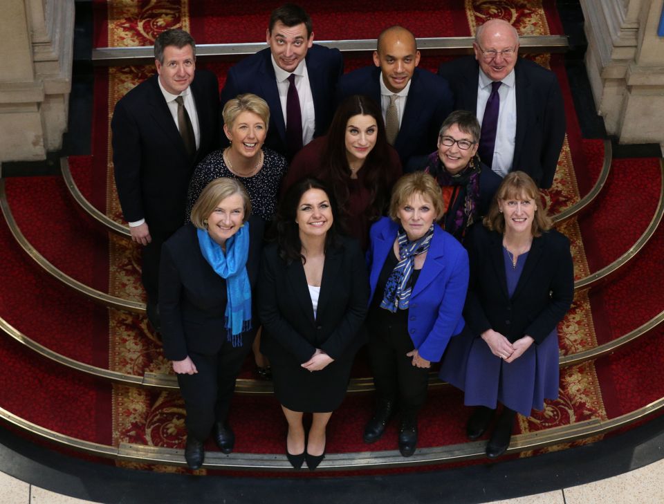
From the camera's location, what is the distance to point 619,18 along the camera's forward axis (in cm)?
593

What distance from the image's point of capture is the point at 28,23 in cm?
554

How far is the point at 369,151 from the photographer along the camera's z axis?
184 inches

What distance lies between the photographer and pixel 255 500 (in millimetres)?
5348

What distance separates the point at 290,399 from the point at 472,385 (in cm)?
83

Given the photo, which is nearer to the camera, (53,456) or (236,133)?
(236,133)

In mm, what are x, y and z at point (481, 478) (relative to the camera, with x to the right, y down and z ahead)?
(744, 1129, 5457)

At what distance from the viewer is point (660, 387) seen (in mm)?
5586

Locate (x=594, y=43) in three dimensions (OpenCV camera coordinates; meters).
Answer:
(1.49, -1.18, 6.18)

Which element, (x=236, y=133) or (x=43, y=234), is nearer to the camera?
(x=236, y=133)

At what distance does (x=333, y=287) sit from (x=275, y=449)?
1140mm

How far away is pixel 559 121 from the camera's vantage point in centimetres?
506

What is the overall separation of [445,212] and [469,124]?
42cm

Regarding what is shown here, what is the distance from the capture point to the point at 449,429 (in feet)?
18.0

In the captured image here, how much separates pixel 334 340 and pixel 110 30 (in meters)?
2.60

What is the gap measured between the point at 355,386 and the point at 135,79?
219 centimetres

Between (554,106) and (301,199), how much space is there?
52.7 inches

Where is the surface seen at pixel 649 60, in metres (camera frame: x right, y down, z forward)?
(1.71, -1.03, 5.88)

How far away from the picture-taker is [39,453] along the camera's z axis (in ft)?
17.8

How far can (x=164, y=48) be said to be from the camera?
4.65 metres

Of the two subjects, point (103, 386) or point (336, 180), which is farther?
point (103, 386)
